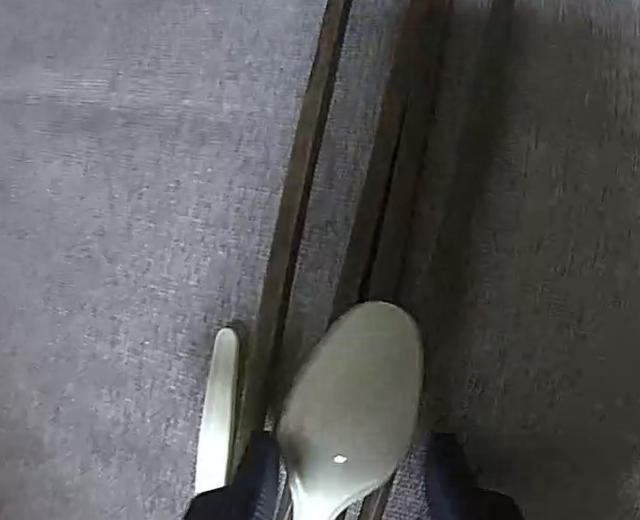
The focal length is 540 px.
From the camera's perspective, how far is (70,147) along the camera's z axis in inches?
6.42

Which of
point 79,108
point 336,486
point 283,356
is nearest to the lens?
point 336,486

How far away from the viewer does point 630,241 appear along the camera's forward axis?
11.4 cm

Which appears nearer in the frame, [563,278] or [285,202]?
[563,278]

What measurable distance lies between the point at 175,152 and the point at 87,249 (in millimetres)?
40

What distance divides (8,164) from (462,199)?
15.5cm

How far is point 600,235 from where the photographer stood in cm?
11.6

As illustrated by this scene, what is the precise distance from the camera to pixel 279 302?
13.5 centimetres

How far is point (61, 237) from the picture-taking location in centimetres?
15.8

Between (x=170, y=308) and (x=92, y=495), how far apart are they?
6.4 centimetres

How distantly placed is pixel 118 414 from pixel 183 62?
0.11 metres

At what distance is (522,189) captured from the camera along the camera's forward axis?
4.84 inches

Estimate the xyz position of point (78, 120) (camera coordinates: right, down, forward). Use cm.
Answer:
(-8.0, -4.8, 16.4)

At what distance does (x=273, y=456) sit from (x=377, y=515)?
32 millimetres

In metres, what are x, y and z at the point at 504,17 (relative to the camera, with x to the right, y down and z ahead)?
(0.049, -0.067, 0.131)

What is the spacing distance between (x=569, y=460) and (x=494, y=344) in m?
0.03

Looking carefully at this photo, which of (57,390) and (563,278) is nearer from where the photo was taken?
(563,278)

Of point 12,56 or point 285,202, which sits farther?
point 12,56

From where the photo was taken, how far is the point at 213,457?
0.13 meters

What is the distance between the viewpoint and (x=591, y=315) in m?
0.11

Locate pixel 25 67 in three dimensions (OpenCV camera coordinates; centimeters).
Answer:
(-11.3, -7.6, 17.8)

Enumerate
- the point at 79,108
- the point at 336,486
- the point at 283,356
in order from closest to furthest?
the point at 336,486, the point at 283,356, the point at 79,108

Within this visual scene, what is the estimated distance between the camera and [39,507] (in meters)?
0.15
